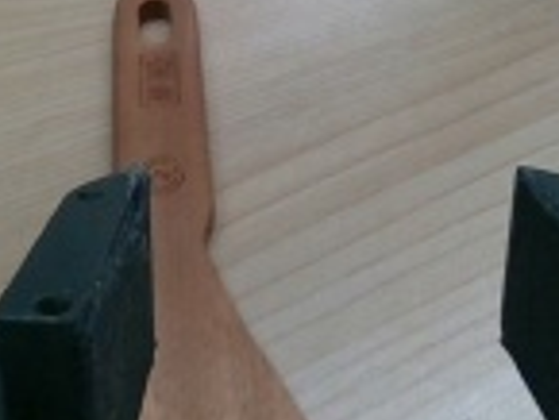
Please tell me the depth of the surface at (x=9, y=163) as seen from the camera. [centimeters] A rough figure will do. Answer in JSON.
Answer: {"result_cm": 22}
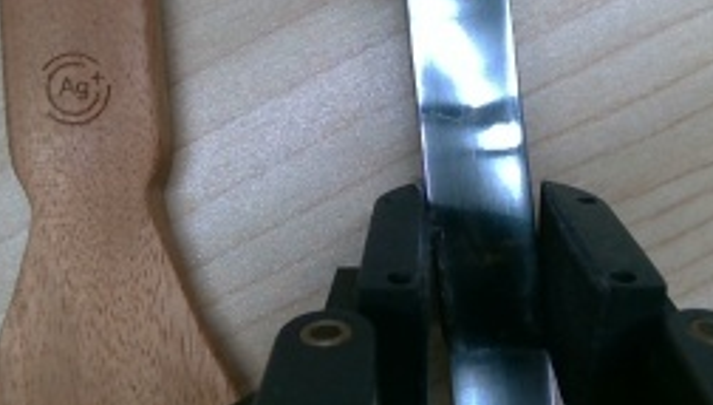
Please tell me the depth of the steel utensil at pixel (x=473, y=145) as seen from the camera. [centimeters] A rough figure will do. Answer in JSON.
Answer: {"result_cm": 9}
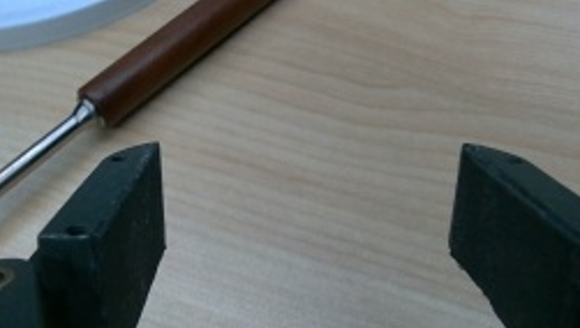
Please tell me the depth of the ladle at pixel (x=169, y=51) as seen from the camera. [centimeters] A rough figure will do. Answer in JSON.
Answer: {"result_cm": 18}
